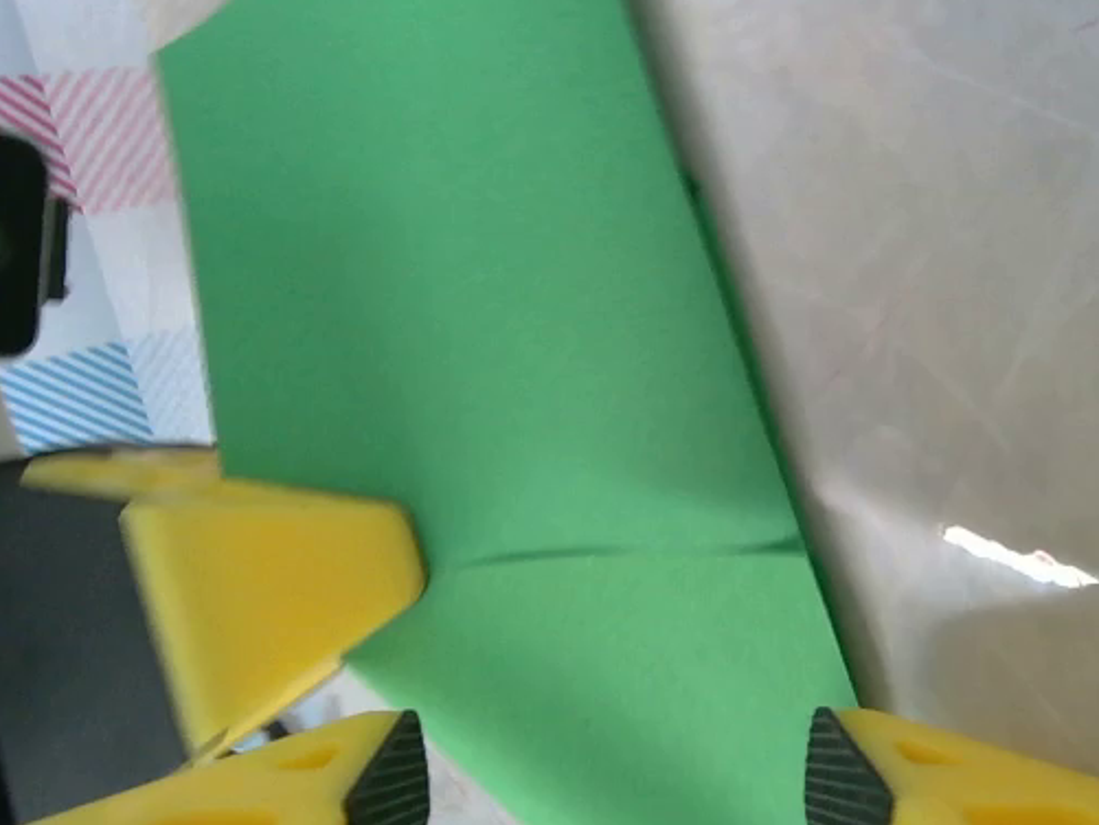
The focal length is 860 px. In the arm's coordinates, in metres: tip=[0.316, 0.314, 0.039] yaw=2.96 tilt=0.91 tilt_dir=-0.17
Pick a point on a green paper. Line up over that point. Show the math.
Green paper: pixel (652, 764)
Where the gripper would land: (762, 661)
Gap right in the picture ≈ -0.012 m
Gap up in the picture ≈ -0.024 m
Picture right, in the arm's axes = (cos(yaw), sin(yaw)) = (cos(2.96), sin(2.96)) = (-0.984, 0.181)
Picture up, in the arm's axes = (-sin(yaw), cos(yaw)) = (-0.181, -0.984)
Move = gap right × picture right + gap up × picture up = -0.012 × (-0.984, 0.181) + (-0.024) × (-0.181, -0.984) = (0.016, 0.021) m
Target = tip + move = (0.316, 0.314) + (0.016, 0.021) = (0.332, 0.335) m
Length of the move = √(0.016² + 0.021²) = 0.026 m
Lined up before moving (within 0.02 m)? 0.026 ≥ 0.02, so no
